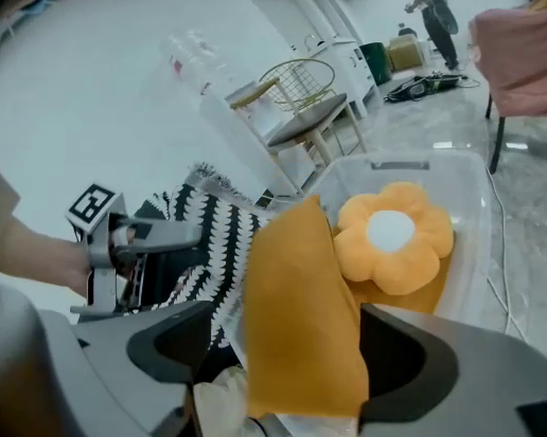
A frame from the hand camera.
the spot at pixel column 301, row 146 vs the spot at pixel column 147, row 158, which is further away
the spot at pixel column 301, row 146
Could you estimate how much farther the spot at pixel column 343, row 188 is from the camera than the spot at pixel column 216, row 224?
17.6cm
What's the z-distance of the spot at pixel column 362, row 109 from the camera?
127.1cm
